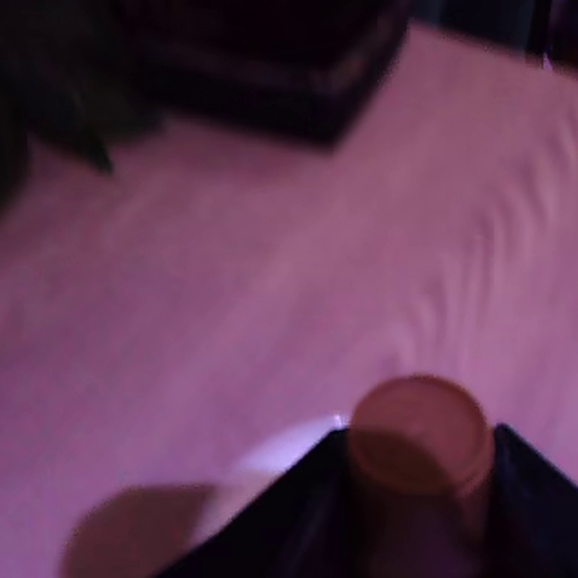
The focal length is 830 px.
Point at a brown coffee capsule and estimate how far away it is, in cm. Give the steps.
Location: (420, 442)
Endpoints: (354, 499), (487, 499)
Span in the image = 487 − 354 = 133 px
Real span ≈ 1.7 cm
Distance = focal length × real span ÷ span in the image = 830 × 1.7 ÷ 133 = 10.6 cm
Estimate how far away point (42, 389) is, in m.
0.307
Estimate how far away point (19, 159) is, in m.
0.382
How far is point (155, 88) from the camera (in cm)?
39.8
